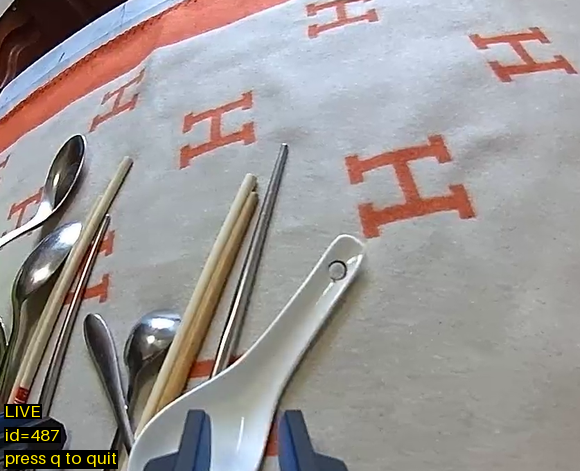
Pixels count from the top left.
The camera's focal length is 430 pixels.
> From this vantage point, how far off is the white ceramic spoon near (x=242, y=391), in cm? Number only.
14.3
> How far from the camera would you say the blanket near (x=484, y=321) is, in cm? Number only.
13.3
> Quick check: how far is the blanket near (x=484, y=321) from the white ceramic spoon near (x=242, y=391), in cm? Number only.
8.9
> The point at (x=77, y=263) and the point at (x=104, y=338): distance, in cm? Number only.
5.9
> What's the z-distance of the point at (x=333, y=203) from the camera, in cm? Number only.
17.9
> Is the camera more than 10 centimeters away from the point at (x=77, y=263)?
Yes
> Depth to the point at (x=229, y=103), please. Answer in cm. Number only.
24.1
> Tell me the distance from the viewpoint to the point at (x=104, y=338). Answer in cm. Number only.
18.4
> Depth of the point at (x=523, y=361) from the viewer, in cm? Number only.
12.1
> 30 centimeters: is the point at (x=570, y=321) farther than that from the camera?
No
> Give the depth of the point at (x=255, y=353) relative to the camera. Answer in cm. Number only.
14.6
